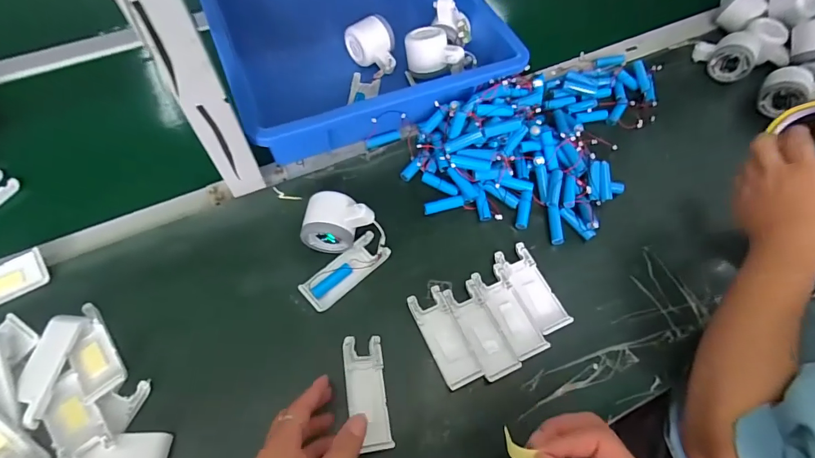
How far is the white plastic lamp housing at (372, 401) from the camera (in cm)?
40.6
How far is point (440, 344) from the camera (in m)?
0.43
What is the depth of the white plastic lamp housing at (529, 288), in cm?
46.9
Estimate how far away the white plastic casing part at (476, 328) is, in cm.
44.1
